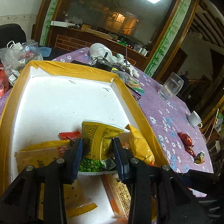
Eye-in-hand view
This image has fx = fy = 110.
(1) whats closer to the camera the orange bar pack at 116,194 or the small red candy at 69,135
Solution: orange bar pack
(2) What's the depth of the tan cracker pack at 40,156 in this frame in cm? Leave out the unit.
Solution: 9.2
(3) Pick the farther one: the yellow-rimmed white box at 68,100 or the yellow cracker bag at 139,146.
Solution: yellow-rimmed white box
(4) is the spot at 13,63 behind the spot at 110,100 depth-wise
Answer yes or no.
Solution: yes
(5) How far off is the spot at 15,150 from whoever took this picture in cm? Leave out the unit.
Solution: 8.9
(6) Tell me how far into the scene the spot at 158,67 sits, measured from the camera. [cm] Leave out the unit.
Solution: 128.2
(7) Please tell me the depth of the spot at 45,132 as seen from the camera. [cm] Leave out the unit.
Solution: 13.1
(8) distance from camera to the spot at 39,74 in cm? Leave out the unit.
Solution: 19.1
